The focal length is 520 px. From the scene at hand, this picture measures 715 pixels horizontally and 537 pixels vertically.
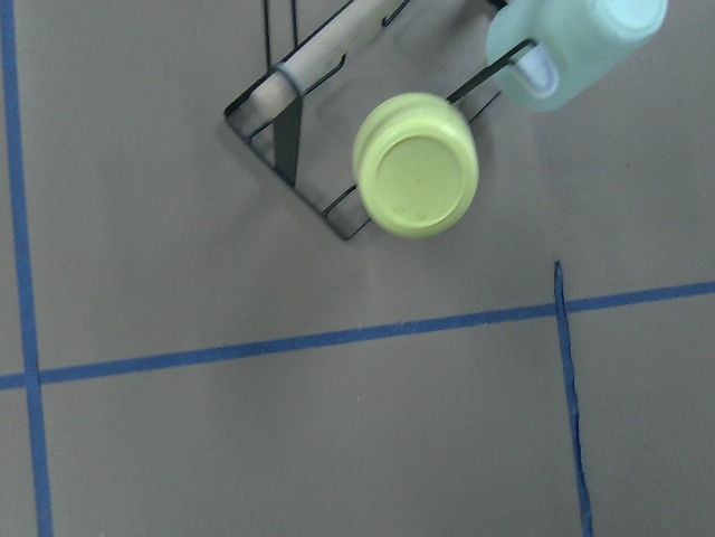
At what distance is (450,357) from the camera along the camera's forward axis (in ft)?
1.349

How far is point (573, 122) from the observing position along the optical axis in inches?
17.27

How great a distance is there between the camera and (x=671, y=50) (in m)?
0.457

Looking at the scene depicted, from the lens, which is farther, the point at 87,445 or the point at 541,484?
the point at 541,484

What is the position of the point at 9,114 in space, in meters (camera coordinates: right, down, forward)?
(-0.251, -0.113, 0.372)

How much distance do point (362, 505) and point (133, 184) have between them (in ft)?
0.968

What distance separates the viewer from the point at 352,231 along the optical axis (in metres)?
0.405

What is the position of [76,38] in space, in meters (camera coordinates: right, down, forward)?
(-0.208, -0.172, 0.383)

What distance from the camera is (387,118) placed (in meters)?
0.260

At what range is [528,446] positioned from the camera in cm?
41.6

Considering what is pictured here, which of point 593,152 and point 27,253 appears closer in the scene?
point 27,253

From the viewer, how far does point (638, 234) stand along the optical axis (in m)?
0.441

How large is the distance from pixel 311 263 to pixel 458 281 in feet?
0.388

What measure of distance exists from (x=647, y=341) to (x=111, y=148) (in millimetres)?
454

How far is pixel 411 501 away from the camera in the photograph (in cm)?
40.0

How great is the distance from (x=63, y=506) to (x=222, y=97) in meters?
0.317

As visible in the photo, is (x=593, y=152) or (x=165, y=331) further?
(x=593, y=152)

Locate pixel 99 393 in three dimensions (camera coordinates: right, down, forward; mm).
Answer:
(-185, 87, 372)

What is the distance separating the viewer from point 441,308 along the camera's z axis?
0.412m

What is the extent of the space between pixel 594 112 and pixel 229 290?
0.337 m

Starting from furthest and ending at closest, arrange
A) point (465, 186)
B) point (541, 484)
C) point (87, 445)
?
point (541, 484), point (87, 445), point (465, 186)

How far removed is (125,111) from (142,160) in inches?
1.53

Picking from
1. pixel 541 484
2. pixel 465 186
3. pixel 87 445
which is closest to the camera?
pixel 465 186
